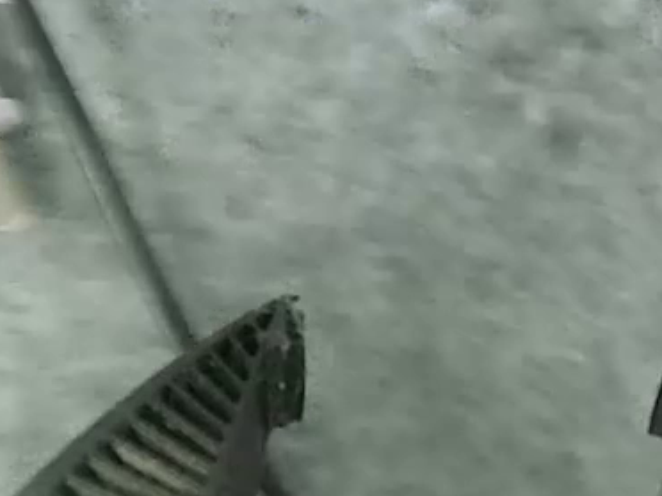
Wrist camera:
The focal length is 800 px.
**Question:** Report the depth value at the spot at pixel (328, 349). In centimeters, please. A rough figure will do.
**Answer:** 14 cm

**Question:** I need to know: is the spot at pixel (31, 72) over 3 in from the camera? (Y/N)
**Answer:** Y

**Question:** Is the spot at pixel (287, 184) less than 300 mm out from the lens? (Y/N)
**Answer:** Y

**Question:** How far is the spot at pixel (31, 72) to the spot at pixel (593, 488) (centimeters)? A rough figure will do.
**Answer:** 12 cm

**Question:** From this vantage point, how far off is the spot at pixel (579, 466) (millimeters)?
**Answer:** 140 mm

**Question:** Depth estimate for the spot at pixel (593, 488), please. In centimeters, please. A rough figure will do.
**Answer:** 14 cm

